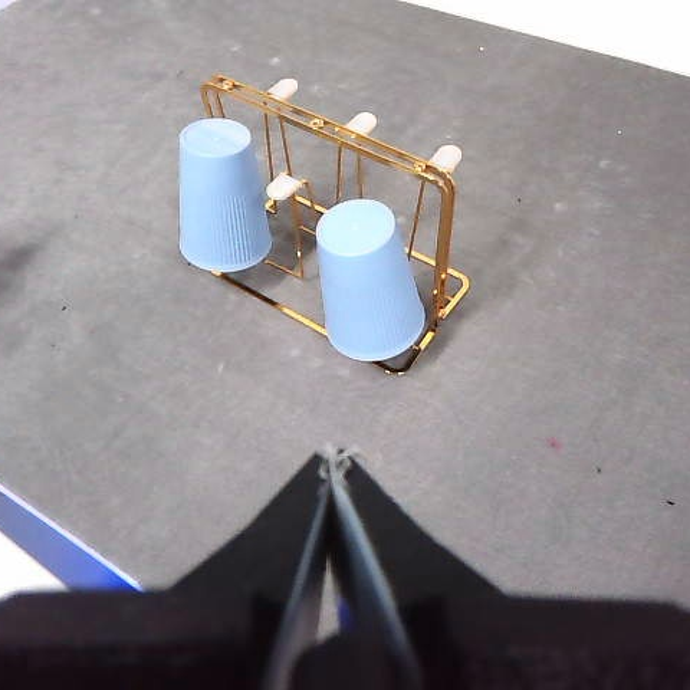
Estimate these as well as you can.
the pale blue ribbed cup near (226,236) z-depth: 51.3 cm
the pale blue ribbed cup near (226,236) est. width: 6.4 cm
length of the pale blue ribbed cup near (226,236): 11.7 cm
